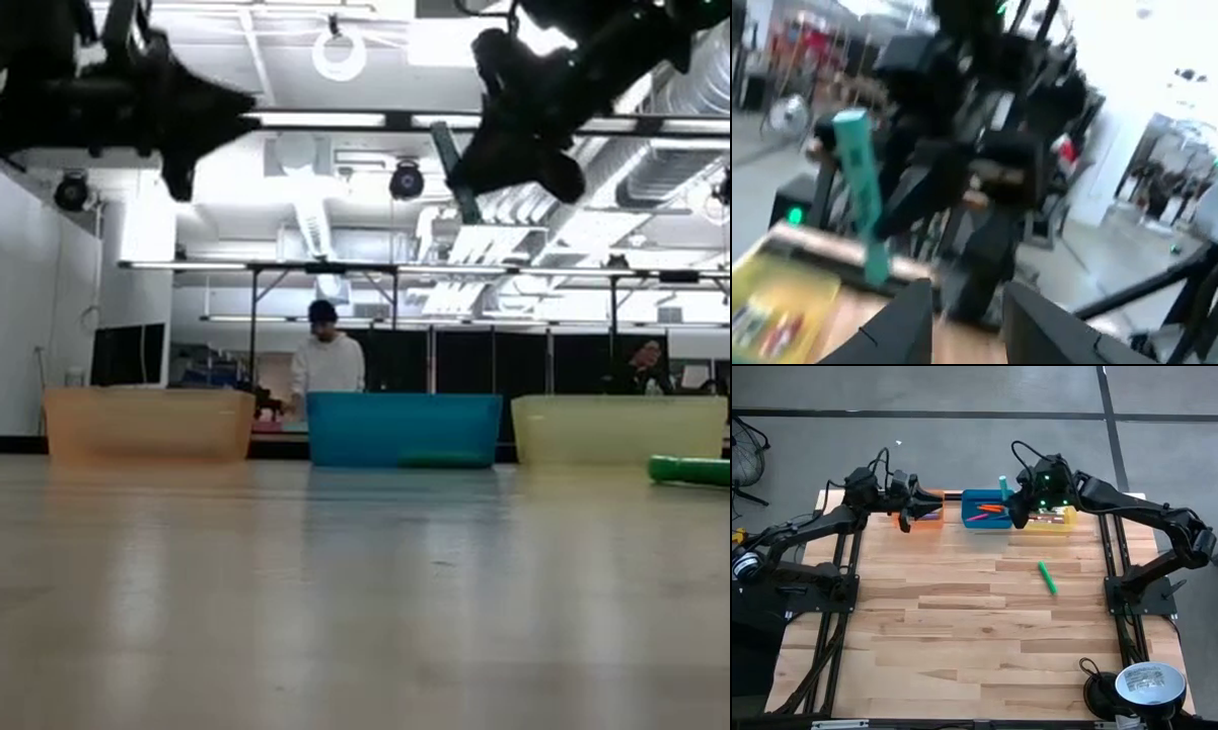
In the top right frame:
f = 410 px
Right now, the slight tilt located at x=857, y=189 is 17.0 centimetres from the gripper tips.
